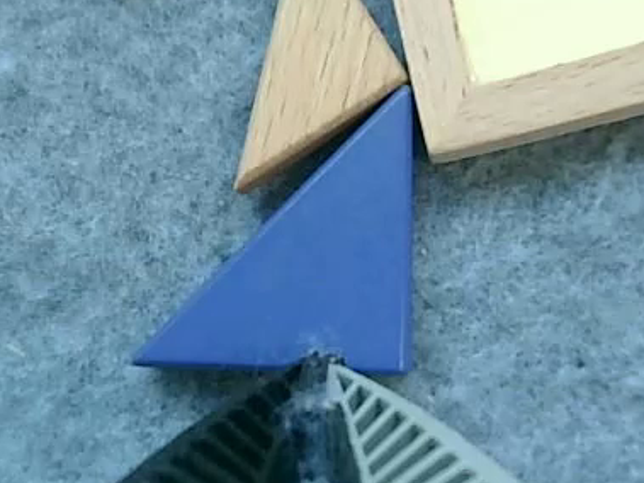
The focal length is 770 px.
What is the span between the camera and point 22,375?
5.54 inches

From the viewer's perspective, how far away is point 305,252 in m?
0.12

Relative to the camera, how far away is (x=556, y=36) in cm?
12.4

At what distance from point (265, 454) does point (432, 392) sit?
0.03 meters

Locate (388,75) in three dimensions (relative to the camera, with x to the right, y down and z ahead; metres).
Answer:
(0.011, -0.027, 0.123)

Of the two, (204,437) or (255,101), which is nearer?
(204,437)

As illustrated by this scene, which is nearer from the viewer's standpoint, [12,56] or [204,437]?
[204,437]

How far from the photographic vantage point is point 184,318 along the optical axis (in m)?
0.12

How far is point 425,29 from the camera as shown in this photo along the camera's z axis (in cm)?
12.3

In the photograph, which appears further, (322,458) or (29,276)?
(29,276)

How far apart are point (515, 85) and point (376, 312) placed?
41 millimetres

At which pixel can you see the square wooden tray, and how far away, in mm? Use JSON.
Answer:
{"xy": [627, 73], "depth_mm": 115}

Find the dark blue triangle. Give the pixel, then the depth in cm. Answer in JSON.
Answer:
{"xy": [311, 278], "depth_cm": 12.2}

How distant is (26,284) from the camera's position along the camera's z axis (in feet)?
0.47

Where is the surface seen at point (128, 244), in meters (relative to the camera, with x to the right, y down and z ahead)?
(-0.035, 0.000, 0.139)

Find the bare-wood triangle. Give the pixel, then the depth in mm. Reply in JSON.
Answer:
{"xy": [315, 60], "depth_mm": 126}

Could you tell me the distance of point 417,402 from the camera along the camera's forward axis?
127 mm

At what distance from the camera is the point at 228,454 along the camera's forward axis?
4.01 inches

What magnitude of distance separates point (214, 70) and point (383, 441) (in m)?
0.07
